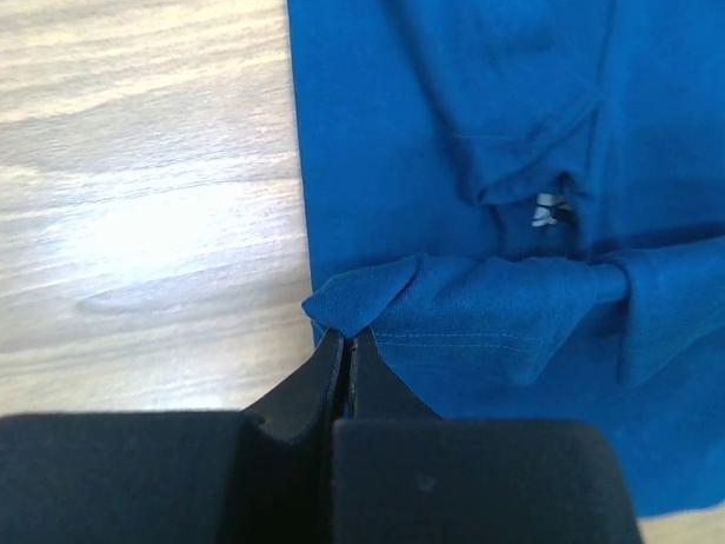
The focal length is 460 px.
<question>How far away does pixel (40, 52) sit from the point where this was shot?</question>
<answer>roughly 18.6 centimeters</answer>
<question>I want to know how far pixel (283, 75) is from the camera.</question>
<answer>roughly 19.5 centimeters</answer>
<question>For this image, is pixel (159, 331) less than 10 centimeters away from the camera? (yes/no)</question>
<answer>no</answer>
